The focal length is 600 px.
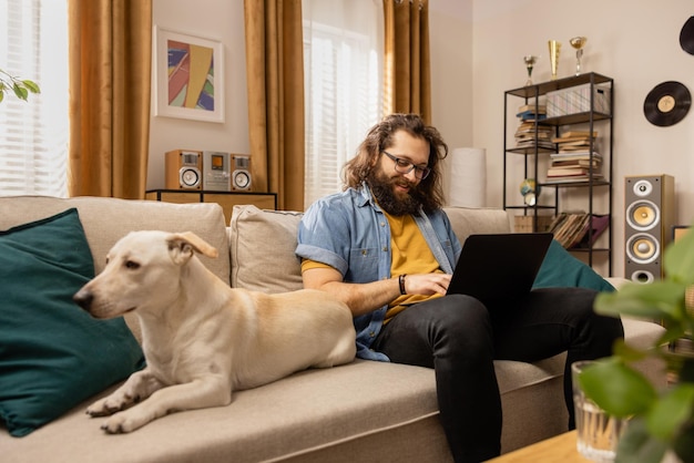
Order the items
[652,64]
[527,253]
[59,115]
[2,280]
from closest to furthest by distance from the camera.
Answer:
[2,280], [527,253], [59,115], [652,64]

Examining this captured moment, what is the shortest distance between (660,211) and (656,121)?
30.3 inches

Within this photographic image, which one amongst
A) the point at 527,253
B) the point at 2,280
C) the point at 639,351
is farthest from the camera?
the point at 527,253

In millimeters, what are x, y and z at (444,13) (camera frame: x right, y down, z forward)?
(835, -1875, 5141)

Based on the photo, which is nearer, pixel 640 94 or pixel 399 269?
pixel 399 269

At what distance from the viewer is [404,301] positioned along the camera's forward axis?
187cm

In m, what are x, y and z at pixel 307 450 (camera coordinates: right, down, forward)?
(-0.08, 0.45, 1.22)

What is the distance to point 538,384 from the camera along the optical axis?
1745 millimetres

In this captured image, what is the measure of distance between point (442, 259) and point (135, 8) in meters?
2.51

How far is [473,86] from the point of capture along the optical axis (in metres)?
5.39

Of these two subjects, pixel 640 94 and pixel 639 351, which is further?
pixel 640 94

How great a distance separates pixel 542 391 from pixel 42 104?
9.86 feet

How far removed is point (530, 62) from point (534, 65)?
29 centimetres

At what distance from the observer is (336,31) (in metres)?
4.46

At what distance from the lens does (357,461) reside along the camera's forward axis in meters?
1.32

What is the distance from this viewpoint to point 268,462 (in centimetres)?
116

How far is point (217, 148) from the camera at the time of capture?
3.96 m

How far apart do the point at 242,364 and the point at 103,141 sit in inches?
94.0

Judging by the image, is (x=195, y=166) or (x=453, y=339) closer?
(x=453, y=339)

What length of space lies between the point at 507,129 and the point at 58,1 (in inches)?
137

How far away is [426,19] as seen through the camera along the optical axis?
4.80 m

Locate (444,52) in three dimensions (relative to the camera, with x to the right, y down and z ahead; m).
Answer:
(0.84, -1.55, 5.16)

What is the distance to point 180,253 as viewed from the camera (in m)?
1.25
